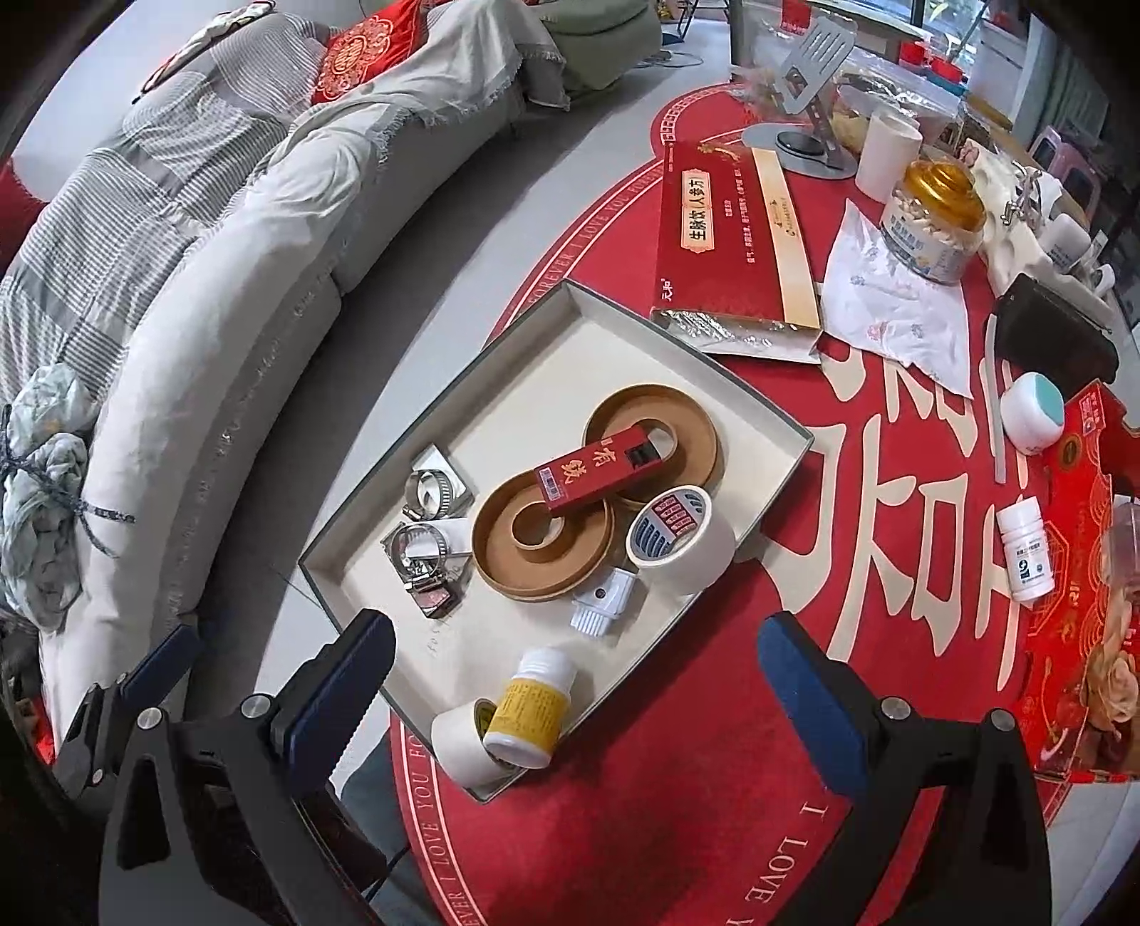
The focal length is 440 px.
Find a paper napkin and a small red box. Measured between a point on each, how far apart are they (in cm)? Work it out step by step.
Paper napkin: pixel (891, 307), depth ≈ 27.5 cm
Small red box: pixel (599, 467), depth ≈ 24.3 cm
Offset in the image plane ≈ 28.7 cm
Depth offset = 27.5 - 24.3 = 3.2 cm
Straight-line distance = sqrt(offset in the image plane^2 + depth offset^2) = sqrt(28.7^2 + 3.2^2) = 28.9 cm
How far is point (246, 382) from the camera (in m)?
0.620
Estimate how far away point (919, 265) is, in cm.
27.4
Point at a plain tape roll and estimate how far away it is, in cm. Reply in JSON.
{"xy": [460, 738], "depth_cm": 19.6}
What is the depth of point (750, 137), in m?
0.380
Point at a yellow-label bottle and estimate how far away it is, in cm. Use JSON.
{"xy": [531, 709], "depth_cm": 19.6}
